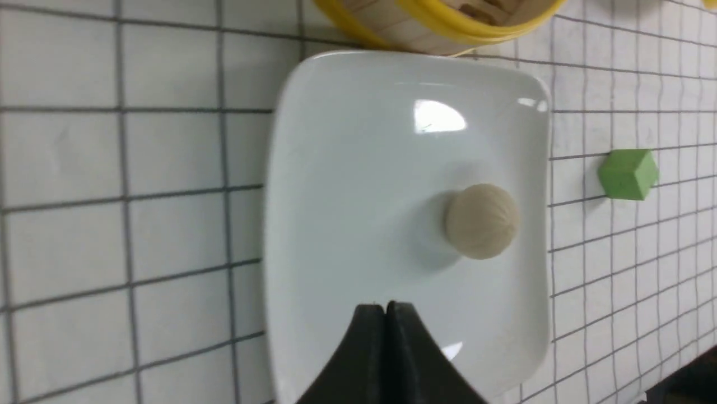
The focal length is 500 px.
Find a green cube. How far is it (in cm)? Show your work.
Pixel: (628, 173)
Edge pixels: (628, 149), (628, 199)
Span in the image = 199 - 149 = 50 px
Real span ≈ 4.7 cm
Distance = focal length * real span / span in the image = 500 * 4.7 / 50 = 47.0 cm
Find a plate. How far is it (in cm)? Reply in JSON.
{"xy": [404, 127], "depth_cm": 32.0}
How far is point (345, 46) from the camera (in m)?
0.304
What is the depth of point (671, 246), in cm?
58.5
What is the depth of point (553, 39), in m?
0.440
